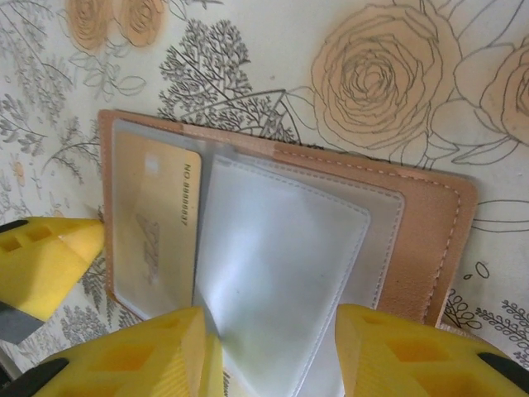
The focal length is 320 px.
Would the sleeved card at column 158, row 224 appear on the right or left if this photo were shown mirrored? Answer: Right.
Tap the sleeved card at column 158, row 224 on its left side, camera view. Does the sleeved card at column 158, row 224 end up farther or closer, relative to the lifted empty sleeve leaf at column 273, row 265? Answer: Closer.
Panning which way, right or left, would be sensible if you want the card holder at column 430, row 240 centred in the shot? Answer: Right.
